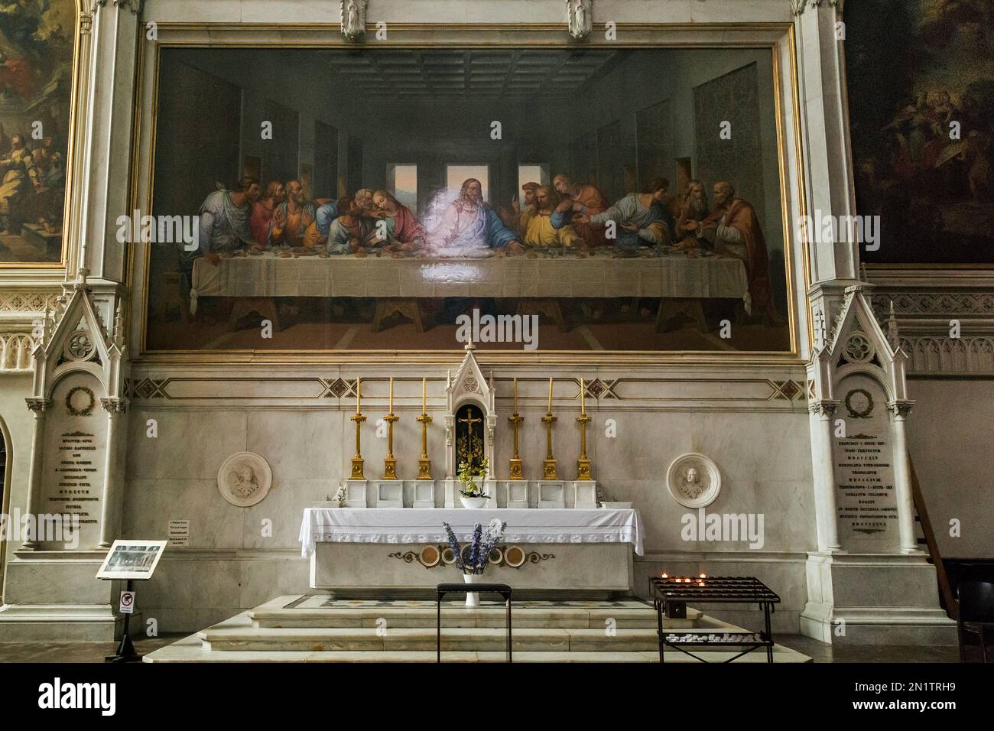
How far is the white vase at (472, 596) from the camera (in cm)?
1028.1
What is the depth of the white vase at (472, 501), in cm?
1135.9
